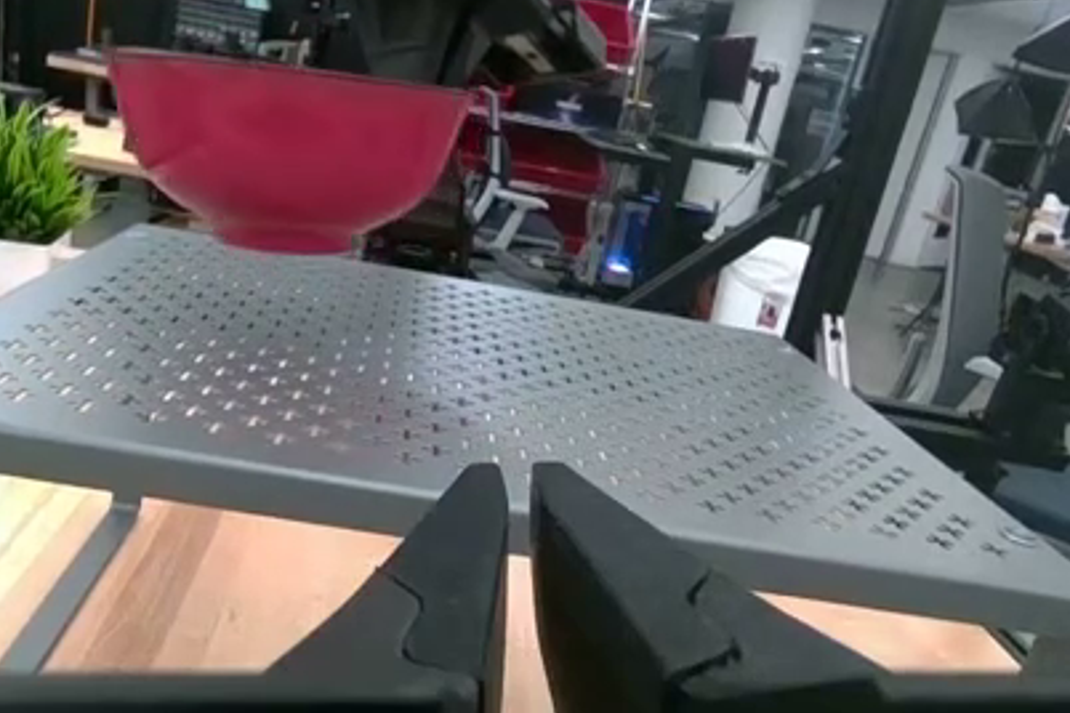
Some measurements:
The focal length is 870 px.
the red bowl long side (inches)	3.5
the red bowl breadth (inches)	2.0
